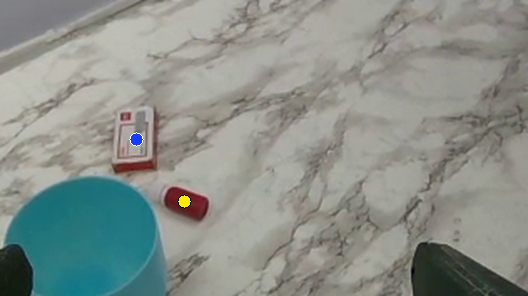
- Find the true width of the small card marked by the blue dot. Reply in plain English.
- About 1.5 in across.
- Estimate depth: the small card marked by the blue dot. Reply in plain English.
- I'd say 23.6 in.
